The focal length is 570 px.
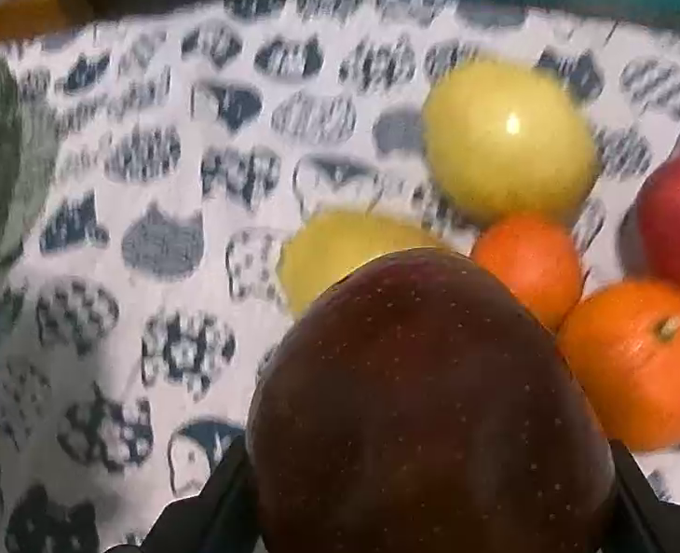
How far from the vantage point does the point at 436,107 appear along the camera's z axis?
0.228 metres

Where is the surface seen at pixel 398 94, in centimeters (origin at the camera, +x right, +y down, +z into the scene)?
(2.8, -9.5, 29.0)

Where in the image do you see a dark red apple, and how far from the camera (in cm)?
(428,465), 7.4 cm

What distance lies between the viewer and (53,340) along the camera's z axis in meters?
0.230

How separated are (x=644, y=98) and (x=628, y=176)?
0.052m

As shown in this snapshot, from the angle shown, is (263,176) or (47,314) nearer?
(47,314)

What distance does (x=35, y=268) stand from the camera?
0.254m

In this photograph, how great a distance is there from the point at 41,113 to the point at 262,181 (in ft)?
0.636

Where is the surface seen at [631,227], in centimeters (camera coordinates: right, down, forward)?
(13.4, -2.4, 24.3)

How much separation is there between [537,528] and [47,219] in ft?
0.909

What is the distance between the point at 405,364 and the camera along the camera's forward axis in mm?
82

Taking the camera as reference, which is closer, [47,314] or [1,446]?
[1,446]

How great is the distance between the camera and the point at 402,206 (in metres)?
0.258

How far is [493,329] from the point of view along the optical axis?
84 mm

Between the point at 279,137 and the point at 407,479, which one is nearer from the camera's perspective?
the point at 407,479

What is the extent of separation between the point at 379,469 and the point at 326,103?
0.817 ft

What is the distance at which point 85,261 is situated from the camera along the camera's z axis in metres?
0.248

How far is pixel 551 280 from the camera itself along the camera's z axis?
198 mm
